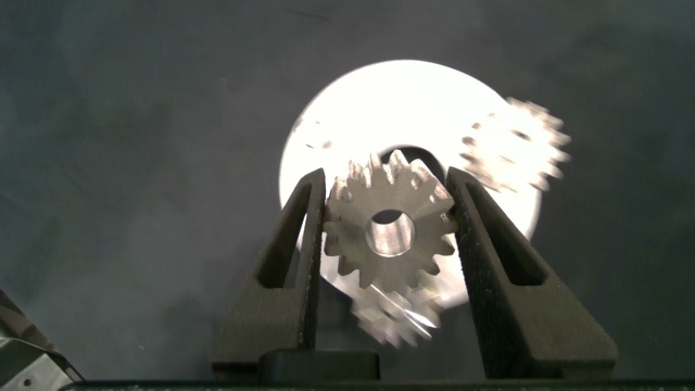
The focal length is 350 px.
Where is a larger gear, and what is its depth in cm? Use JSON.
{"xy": [384, 207], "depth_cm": 10.4}
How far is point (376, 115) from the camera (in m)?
0.19
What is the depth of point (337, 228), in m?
0.11
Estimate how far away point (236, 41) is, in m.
0.20
